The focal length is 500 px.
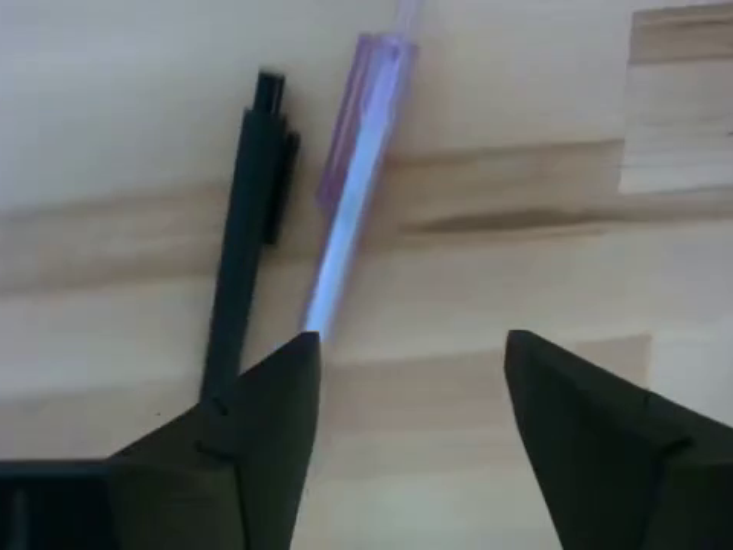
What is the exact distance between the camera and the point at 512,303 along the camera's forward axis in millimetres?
154

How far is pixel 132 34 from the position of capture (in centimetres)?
12.3

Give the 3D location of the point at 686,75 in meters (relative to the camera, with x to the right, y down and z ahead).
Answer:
(0.085, -0.053, 0.128)

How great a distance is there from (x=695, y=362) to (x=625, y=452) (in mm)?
125

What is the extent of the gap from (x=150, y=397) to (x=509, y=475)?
13.0cm

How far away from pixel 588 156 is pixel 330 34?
77 mm

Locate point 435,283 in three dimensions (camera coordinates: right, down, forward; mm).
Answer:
(21, 3, 150)

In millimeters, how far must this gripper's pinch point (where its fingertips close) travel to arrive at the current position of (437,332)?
49

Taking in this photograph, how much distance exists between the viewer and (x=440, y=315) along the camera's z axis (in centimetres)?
15.5

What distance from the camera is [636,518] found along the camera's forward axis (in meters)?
0.063

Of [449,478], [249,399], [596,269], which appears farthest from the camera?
[449,478]

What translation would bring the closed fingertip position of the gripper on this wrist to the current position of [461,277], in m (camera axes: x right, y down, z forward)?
(0.016, -0.018, 0.041)

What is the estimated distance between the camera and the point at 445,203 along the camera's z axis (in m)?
0.141

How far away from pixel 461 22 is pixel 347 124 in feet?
0.125

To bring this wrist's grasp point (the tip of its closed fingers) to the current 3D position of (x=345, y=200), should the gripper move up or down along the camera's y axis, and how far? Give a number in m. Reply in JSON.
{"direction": "up", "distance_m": 0.038}

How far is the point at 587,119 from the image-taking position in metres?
0.132

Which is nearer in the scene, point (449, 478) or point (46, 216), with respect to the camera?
point (46, 216)

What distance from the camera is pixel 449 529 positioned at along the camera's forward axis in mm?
192

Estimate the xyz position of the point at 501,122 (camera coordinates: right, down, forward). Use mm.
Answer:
(36, -41, 132)

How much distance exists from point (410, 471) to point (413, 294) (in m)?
0.071

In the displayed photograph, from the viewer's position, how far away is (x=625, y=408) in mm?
68

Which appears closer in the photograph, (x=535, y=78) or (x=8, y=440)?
(x=535, y=78)

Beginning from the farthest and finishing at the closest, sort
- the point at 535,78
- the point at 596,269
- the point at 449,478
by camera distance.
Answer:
the point at 449,478
the point at 596,269
the point at 535,78

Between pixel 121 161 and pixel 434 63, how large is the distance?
0.286 feet

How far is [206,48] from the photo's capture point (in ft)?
0.408

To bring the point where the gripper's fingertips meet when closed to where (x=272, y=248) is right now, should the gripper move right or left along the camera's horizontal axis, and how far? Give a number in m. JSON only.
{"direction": "left", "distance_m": 0.040}

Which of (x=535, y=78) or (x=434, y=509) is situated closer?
(x=535, y=78)
